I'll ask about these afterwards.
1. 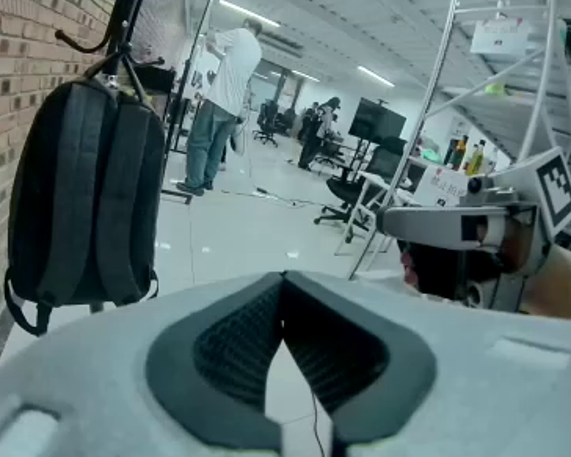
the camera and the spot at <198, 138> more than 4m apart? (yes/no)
no
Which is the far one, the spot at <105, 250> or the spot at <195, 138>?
the spot at <195, 138>
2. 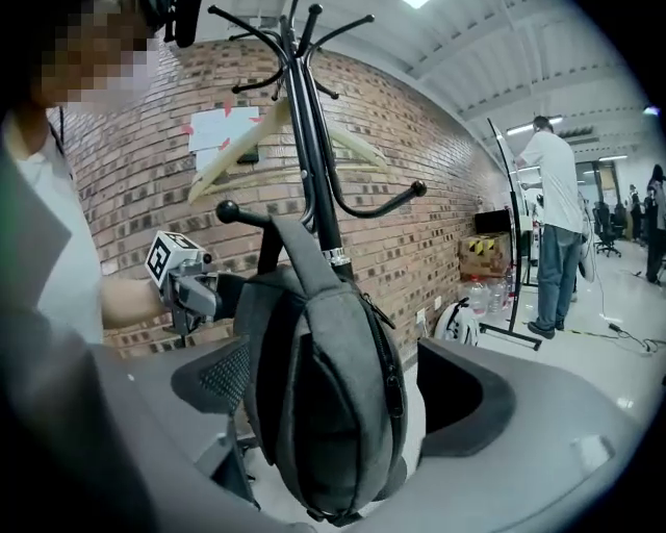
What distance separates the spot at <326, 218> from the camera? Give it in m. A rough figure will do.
around 0.2m
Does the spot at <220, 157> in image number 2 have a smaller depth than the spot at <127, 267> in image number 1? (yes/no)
yes
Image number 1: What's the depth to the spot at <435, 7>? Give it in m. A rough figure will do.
around 1.7m
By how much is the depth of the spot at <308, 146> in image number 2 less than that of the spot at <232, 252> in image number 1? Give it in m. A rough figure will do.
1.5m
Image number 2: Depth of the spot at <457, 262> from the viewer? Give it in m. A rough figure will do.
around 1.2m
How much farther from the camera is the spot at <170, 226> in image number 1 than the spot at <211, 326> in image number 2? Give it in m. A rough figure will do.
1.2m
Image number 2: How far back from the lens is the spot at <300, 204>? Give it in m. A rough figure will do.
around 0.6m
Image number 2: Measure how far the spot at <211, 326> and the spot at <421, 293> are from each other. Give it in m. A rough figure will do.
around 1.2m
